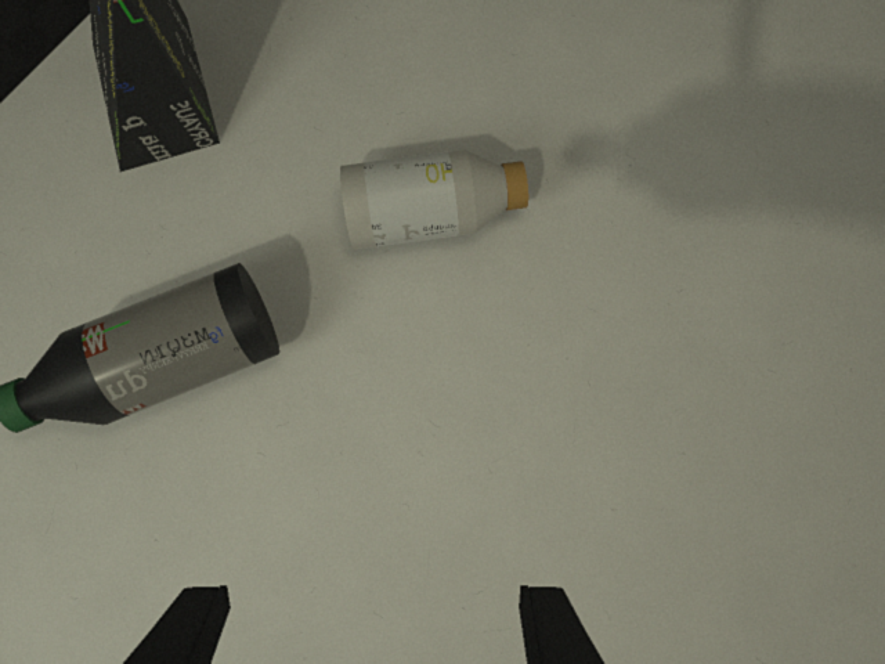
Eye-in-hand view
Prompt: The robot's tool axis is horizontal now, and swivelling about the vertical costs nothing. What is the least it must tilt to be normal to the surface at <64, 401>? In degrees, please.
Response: 43

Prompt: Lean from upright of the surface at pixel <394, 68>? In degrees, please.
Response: 90

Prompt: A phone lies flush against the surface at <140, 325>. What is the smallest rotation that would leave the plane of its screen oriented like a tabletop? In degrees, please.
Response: 10

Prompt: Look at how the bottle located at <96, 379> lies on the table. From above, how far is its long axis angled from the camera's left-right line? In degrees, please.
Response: 23

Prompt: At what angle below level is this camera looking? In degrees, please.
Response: 74

